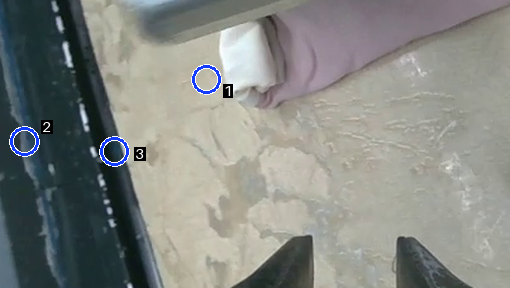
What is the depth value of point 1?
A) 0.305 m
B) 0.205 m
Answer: A
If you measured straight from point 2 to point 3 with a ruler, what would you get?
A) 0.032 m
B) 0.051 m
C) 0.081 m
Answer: C
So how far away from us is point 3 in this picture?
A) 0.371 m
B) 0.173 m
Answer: A
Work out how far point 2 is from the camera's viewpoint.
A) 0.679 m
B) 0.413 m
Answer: B
